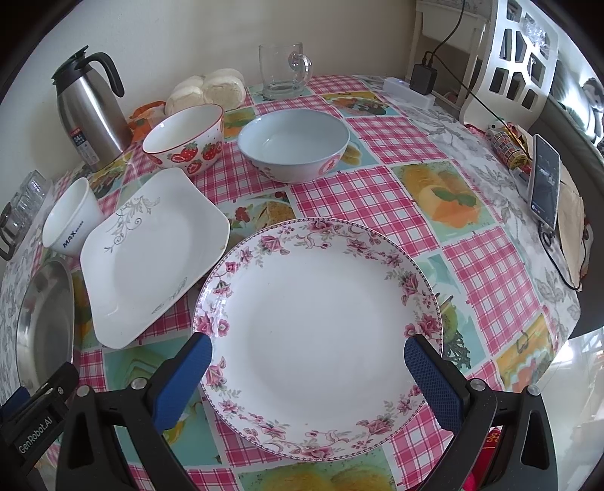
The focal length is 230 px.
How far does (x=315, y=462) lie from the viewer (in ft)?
0.411

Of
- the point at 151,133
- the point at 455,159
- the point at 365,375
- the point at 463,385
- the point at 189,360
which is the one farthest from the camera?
the point at 455,159

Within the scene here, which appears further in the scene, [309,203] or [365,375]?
[309,203]

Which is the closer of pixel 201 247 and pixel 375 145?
pixel 201 247

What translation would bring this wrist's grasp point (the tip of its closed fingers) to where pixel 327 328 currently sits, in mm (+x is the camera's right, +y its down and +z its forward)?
(15, 10, 40)

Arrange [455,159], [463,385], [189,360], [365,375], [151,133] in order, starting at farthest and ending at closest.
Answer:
[455,159], [151,133], [365,375], [189,360], [463,385]

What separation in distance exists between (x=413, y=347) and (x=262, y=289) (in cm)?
12.3

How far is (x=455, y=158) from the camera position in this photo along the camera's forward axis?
27.5 centimetres

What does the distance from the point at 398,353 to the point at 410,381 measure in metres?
0.024

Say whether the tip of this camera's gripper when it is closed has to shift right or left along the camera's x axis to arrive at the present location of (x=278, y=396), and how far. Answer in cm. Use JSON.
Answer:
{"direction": "left", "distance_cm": 2.1}

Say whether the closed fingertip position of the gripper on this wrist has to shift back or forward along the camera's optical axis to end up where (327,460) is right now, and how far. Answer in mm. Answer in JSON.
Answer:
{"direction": "back", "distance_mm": 23}

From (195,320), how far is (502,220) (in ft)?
1.187

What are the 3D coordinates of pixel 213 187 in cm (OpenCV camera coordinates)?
(-10.8, -9.2, 24.5)

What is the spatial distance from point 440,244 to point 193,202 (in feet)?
0.835

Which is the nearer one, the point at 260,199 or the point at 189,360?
the point at 189,360

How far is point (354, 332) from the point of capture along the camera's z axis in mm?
168

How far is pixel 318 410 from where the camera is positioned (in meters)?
0.142

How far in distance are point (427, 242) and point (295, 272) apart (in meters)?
0.134

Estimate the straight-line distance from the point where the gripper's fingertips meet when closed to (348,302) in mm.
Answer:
59

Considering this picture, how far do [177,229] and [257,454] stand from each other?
0.219 m

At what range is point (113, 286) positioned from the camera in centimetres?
18.3

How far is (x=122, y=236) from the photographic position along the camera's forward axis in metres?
0.210

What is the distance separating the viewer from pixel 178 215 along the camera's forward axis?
0.219 m

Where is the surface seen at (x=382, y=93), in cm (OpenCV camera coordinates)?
(16.3, -36.7, 37.2)

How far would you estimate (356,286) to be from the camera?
184 millimetres

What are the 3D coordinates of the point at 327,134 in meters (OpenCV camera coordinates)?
(0.024, -0.145, 0.226)

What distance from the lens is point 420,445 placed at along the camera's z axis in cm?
12.5
